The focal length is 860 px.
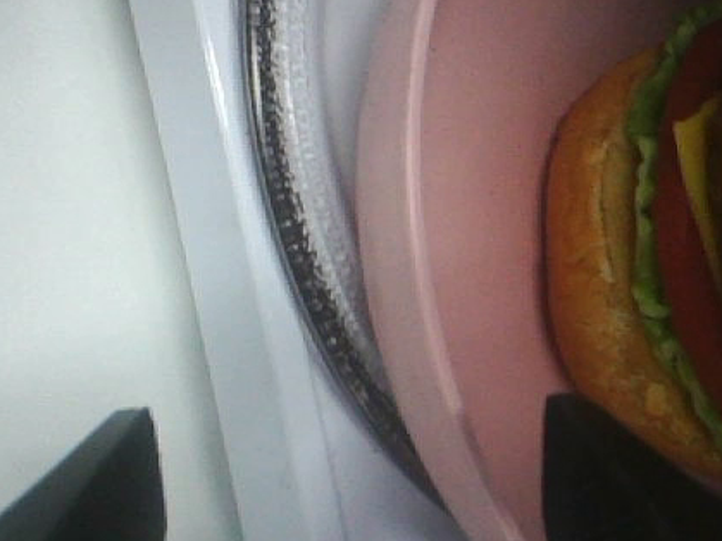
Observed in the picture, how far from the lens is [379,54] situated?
0.546ft

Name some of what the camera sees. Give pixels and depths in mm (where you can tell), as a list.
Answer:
- burger [719,271]: 181 mm
- glass turntable [292,198]
- pink plate [479,198]: 200 mm

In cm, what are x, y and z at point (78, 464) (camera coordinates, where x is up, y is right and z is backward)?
(-2.2, -3.2, -9.9)

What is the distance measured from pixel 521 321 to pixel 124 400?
9.3 cm

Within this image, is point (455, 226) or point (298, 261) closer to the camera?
point (298, 261)

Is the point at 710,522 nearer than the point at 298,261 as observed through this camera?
Yes

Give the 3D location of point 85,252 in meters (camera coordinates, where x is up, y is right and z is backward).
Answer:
(0.004, -0.061, -0.189)

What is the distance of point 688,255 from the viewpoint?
0.18 m

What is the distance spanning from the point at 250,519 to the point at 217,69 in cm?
9.1

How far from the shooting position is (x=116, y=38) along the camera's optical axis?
7.72 inches

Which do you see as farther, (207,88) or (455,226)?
(455,226)

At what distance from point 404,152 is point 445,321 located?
51 mm

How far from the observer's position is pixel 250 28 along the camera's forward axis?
161mm

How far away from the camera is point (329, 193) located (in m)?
0.17

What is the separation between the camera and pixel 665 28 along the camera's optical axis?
0.24 metres

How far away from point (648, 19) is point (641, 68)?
0.05m

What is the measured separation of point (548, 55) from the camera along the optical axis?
0.711 feet

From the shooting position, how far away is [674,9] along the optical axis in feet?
0.81
